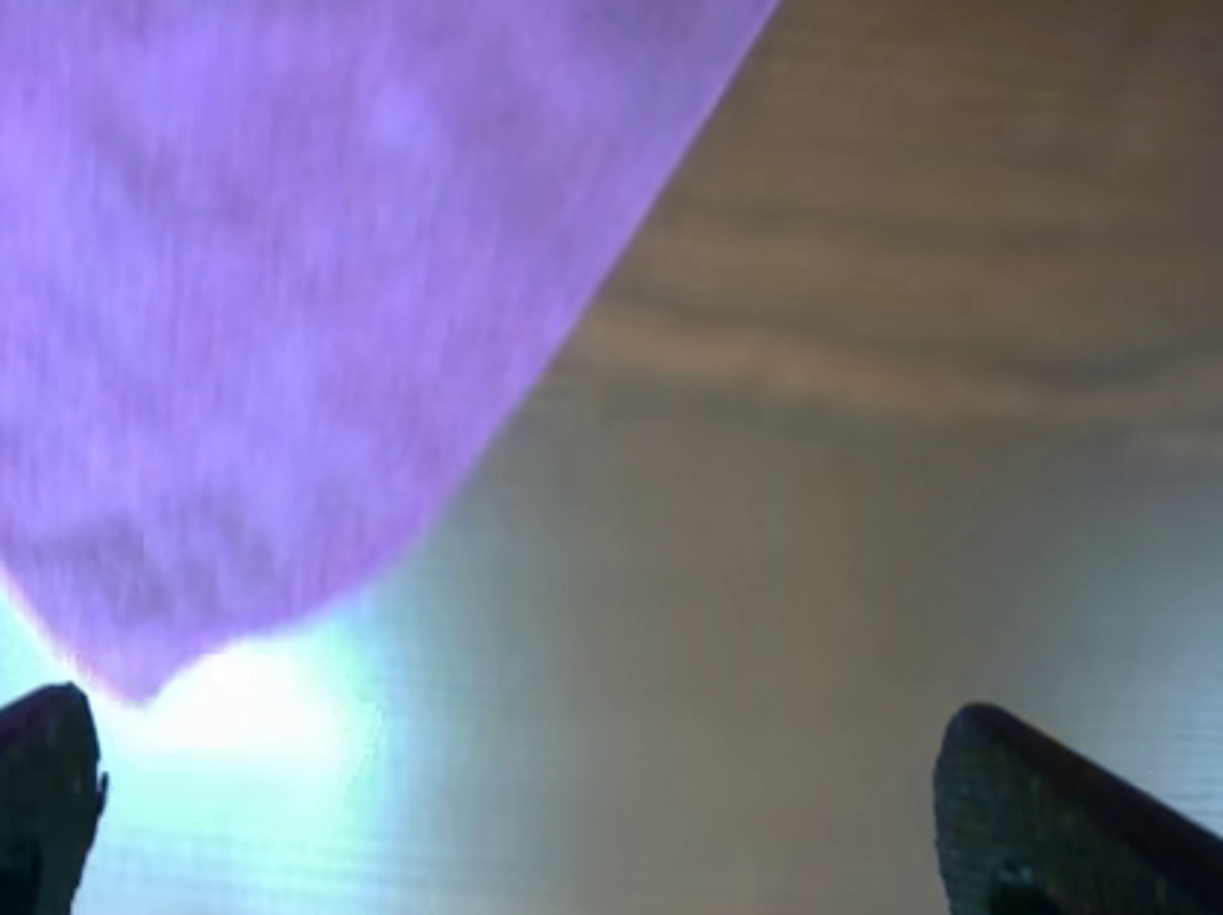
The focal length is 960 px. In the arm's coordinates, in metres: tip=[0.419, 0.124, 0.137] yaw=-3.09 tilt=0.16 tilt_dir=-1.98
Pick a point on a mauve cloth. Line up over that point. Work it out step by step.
Mauve cloth: pixel (183, 177)
Spot straight below the gripper: (471, 410)
Offset right in the image ≈ -0.062 m
Offset up in the image ≈ 0.053 m
Image right, in the arm's axes = (cos(yaw), sin(yaw)) = (cos(-3.09), sin(-3.09)) = (-0.999, -0.052)
Image up, in the arm's axes = (-sin(yaw), cos(yaw)) = (0.052, -0.999)
Move = offset right · image right + offset up · image up = -0.062 · (-0.999, -0.052) + 0.053 · (0.052, -0.999) = (0.065, -0.050) m
Goal = tip + move = (0.419, 0.124) + (0.065, -0.050) = (0.484, 0.074) m
Distance to move = √(0.065² + (-0.050)²) = 0.082 m
Lined up already (within 0.02 m)? 0.082 ≥ 0.02, so no
